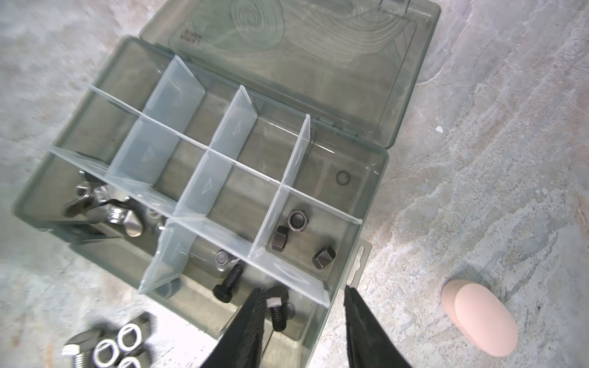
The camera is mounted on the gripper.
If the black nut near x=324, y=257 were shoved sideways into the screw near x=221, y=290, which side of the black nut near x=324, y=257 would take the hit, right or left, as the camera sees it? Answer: left
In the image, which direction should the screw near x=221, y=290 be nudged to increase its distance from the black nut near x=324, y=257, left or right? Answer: left
